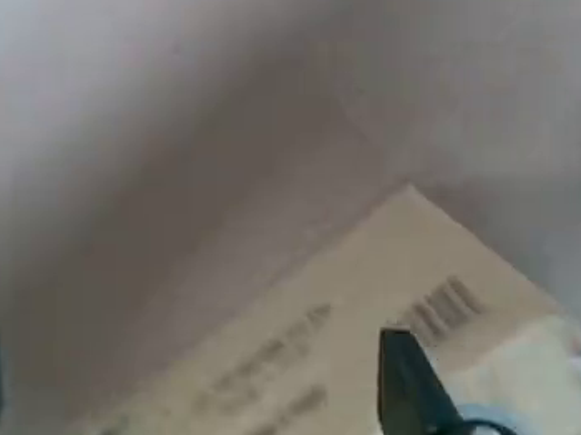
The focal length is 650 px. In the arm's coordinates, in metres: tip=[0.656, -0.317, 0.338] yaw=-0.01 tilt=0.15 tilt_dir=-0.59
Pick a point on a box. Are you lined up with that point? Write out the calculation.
Box: at (259, 427)
Spot straight below the gripper: (167, 105)
Gap right in the image ≈ 0.050 m
Gap up in the image ≈ -0.182 m
Image right, in the arm's axes = (cos(yaw), sin(yaw)) = (cos(-0.01), sin(-0.01)) = (1.000, -0.010)
Image up, in the arm's axes = (-sin(yaw), cos(yaw)) = (0.010, 1.000)
Move = gap right × image right + gap up × image up = 0.050 × (1.000, -0.010) + (-0.182) × (0.010, 1.000) = (0.048, -0.182) m
New position = tip + move = (0.656, -0.317) + (0.048, -0.182) = (0.704, -0.499) m
Length of the move = √(0.048² + (-0.182)²) = 0.188 m
Lined up (within 0.02 m)? 0.188 ≥ 0.02, so no
